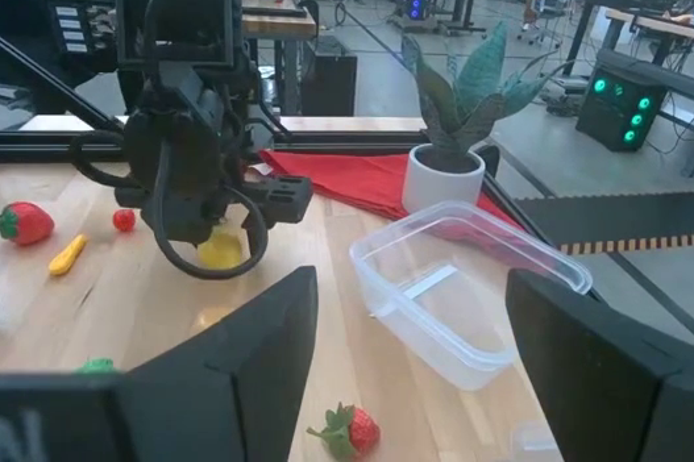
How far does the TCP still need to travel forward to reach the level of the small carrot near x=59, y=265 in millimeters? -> 282 mm
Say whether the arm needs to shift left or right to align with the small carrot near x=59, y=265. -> Left
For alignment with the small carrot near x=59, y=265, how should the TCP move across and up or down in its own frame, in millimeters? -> 316 mm to the left and 134 mm down
